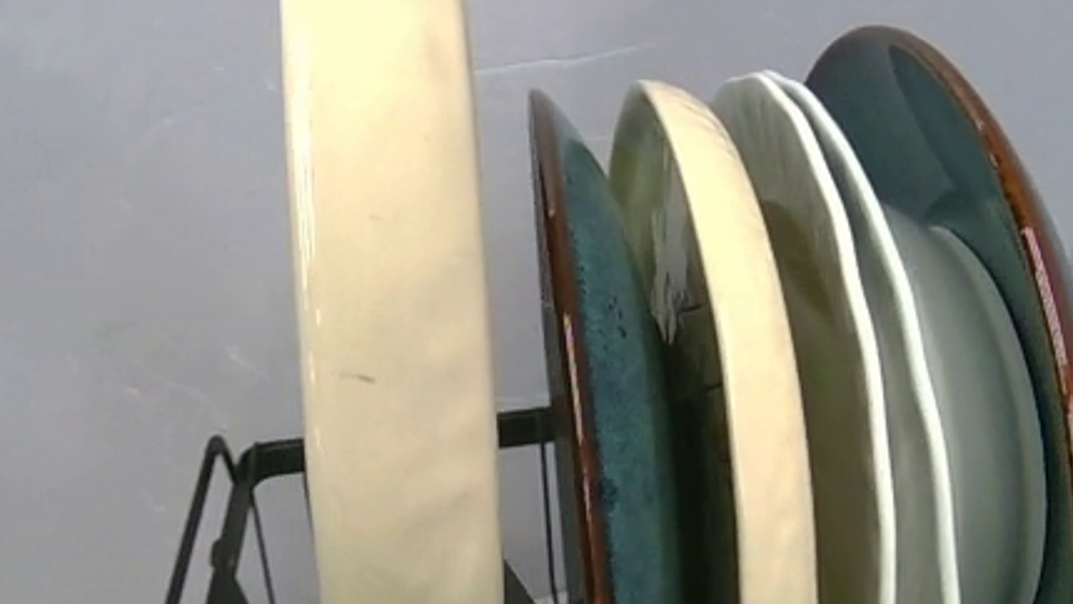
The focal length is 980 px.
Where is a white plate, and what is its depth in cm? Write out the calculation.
Location: (398, 375)
Opposite edges: (306, 409), (493, 397)
Span in pixels = sqrt((493 - 306)^2 + (409 - 397)^2) = 187 px
Real span: about 1.5 cm
Depth = focal length * real span / span in pixels = 980 * 1.5 / 187 = 7.9 cm
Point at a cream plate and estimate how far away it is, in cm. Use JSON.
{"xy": [807, 225], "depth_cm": 18.9}
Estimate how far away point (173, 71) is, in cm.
42.6
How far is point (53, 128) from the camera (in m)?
0.431
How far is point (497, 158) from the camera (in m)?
0.477
